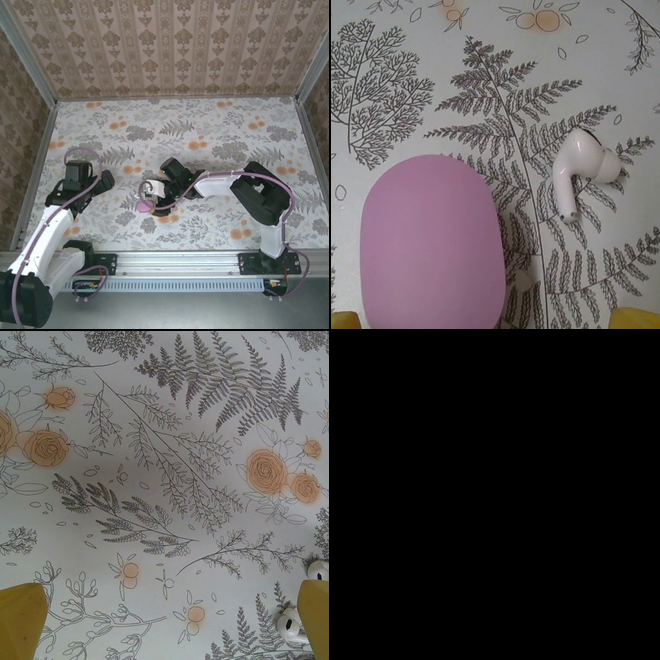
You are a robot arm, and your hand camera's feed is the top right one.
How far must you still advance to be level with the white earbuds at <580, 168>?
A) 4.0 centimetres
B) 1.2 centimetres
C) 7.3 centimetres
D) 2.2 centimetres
A
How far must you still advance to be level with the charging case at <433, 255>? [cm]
0.8 centimetres
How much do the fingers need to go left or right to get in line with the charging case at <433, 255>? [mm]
left by 15 millimetres
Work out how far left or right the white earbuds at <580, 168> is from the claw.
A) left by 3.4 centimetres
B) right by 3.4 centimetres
B
